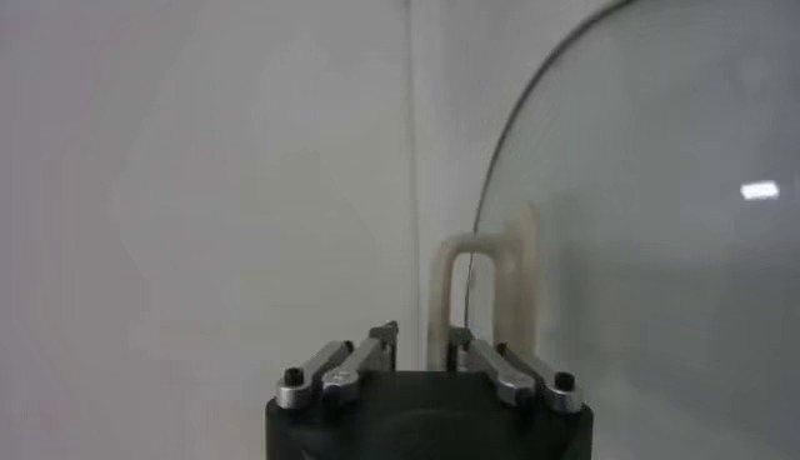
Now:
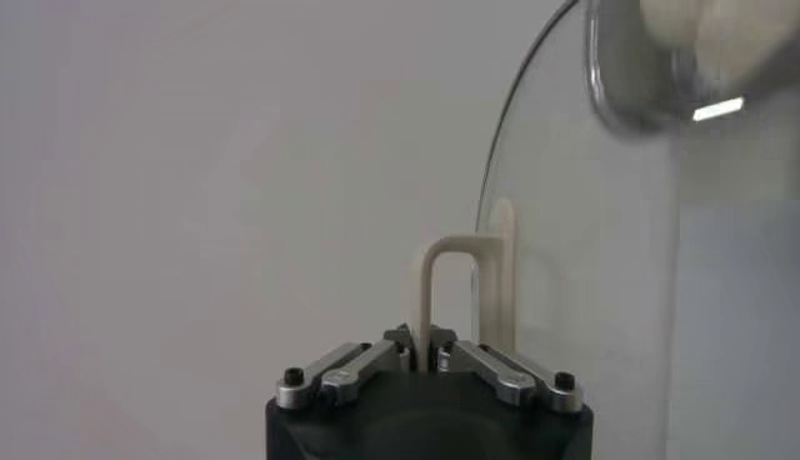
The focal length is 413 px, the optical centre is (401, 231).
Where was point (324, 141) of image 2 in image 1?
[21, 26]
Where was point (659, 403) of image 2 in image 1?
[408, 252]
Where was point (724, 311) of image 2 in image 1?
[427, 146]
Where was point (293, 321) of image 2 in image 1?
[12, 226]
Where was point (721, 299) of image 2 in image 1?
[426, 136]
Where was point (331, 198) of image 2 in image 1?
[41, 88]
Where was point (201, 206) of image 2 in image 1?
out of view
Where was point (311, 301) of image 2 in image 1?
[33, 202]
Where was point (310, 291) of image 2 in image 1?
[30, 191]
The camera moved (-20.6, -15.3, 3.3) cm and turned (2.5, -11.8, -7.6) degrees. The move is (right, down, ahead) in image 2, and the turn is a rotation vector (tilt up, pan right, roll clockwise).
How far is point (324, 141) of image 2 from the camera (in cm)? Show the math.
In image 1: (21, 26)
Lens distortion: small
Without the rotation = (21, 26) rotated by (-2.5, 11.8, 7.6) degrees = (183, 38)
Shift in x = 183 - 324 = -141 px
Pixels from centre = 183 - 401 = -218 px
Depth = (focal length * move right - pixels from centre * move ahead) / shift = (413 * (-20.6) - (-218) * 3.3) / (-141) = (-8507.8 - (-719.4)) / (-141) = -7788.4 / (-141) = 55.2 cm
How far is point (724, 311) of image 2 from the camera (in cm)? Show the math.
In image 1: (427, 146)
Lens distortion: small
Without the rotation = (427, 146) rotated by (-2.5, 11.8, 7.6) degrees = (524, 172)
Shift in x = 524 - 724 = -200 px
Pixels from centre = 524 - 401 = 123 px
Depth = (focal length * move right - pixels from centre * move ahead) / shift = (413 * (-20.6) - 123 * 3.3) / (-200) = (-8507.8 - 405.9) / (-200) = -8913.7 / (-200) = 44.6 cm
